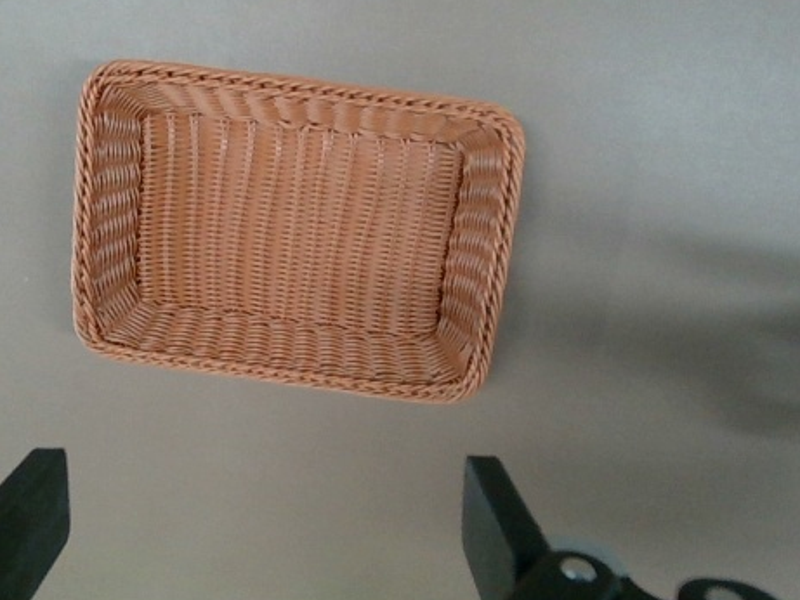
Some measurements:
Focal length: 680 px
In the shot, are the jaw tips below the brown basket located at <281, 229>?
yes
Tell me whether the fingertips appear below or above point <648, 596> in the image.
above
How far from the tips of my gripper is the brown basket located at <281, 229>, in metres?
0.432 metres
